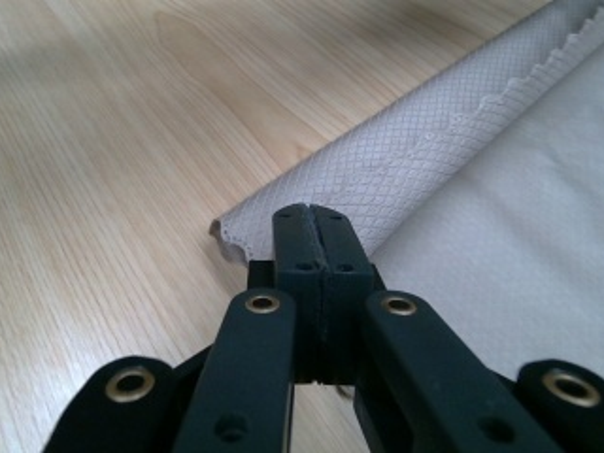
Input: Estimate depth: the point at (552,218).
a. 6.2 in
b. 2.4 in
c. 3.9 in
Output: a
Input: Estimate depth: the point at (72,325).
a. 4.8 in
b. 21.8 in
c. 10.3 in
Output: a
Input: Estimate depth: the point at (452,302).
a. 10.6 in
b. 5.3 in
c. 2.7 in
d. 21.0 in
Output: b
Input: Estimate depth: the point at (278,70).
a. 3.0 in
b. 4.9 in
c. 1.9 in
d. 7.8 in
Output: d
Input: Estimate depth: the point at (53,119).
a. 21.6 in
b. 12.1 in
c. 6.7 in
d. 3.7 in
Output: c
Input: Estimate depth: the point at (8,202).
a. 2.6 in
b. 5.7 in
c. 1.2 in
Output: b
